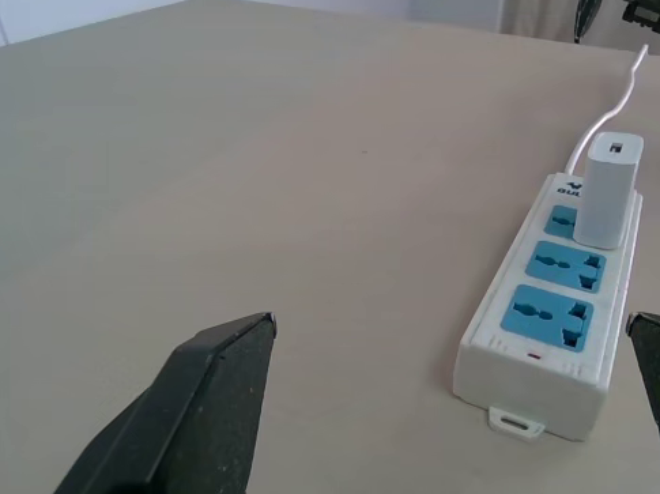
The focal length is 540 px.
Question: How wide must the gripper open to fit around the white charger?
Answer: 0.9 inches

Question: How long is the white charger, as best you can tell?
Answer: 2.2 inches

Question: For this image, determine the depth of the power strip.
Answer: 8.8 inches

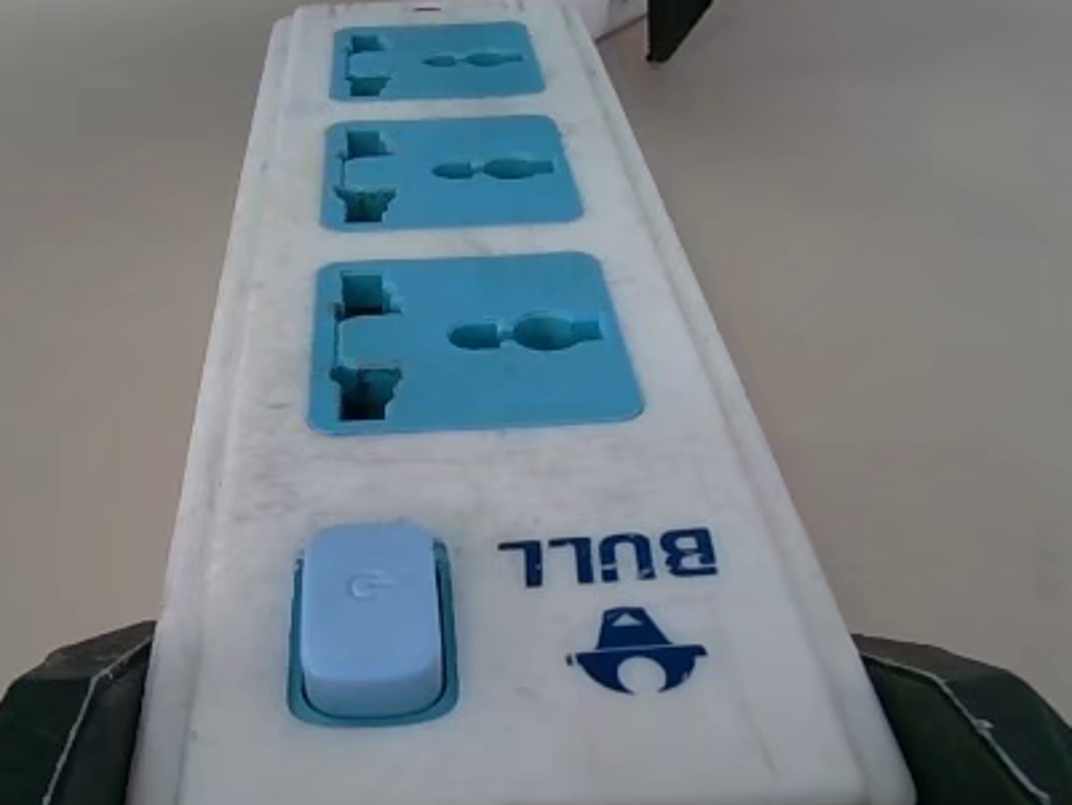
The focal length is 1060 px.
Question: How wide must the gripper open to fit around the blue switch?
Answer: 0.4 inches

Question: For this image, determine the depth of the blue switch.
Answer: 3.1 inches

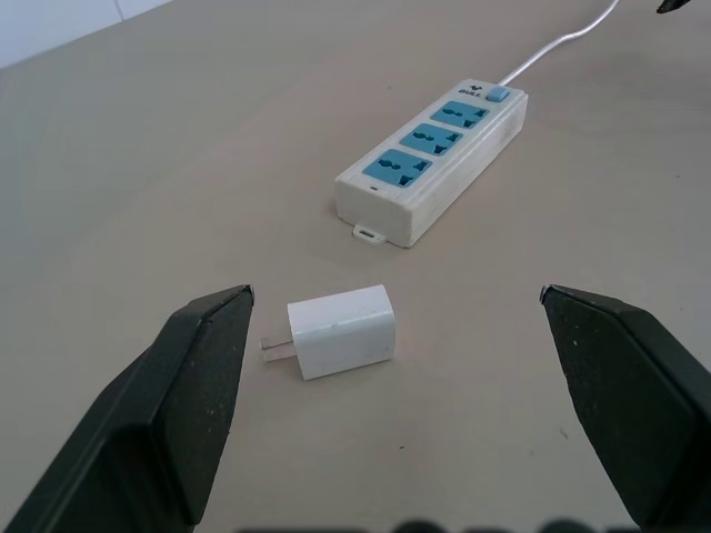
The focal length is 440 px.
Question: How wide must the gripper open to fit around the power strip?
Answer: 2.5 inches

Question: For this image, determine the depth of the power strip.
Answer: 10.8 inches

